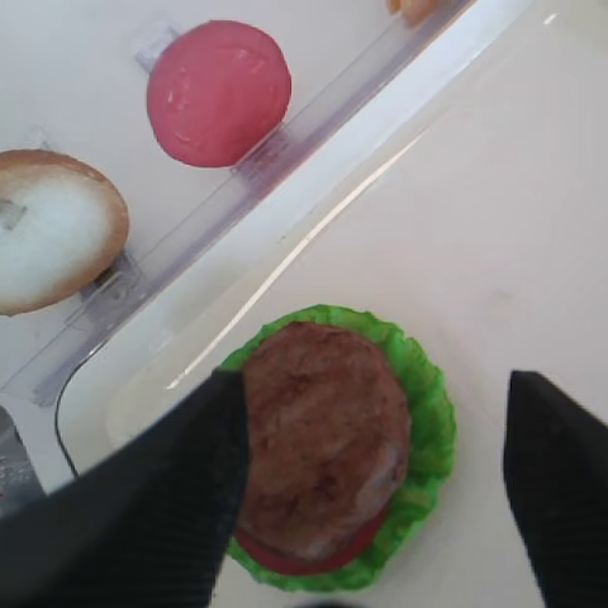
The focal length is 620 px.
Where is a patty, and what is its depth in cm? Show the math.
Location: (327, 399)
Endpoints: (322, 559), (328, 326)
Size in pixels = sqrt((328 - 322)^2 + (559 - 326)^2) = 233 px
True size: about 8.8 cm
Depth = focal length * true size / size in pixels = 620 * 8.8 / 233 = 23.4 cm
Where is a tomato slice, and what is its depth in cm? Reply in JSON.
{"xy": [281, 564], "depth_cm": 24.4}
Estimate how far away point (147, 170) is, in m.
0.396
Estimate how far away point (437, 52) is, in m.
0.324
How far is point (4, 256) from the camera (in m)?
0.318
